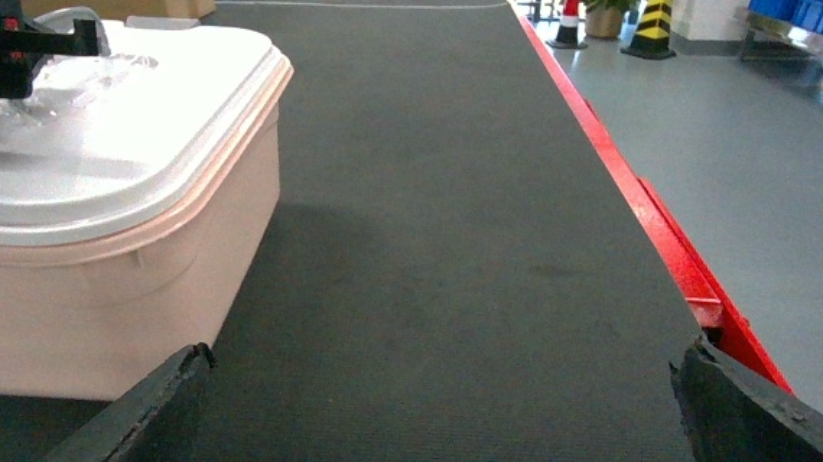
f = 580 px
- Euclidean distance to the white lid from fingertips: 0.25 m
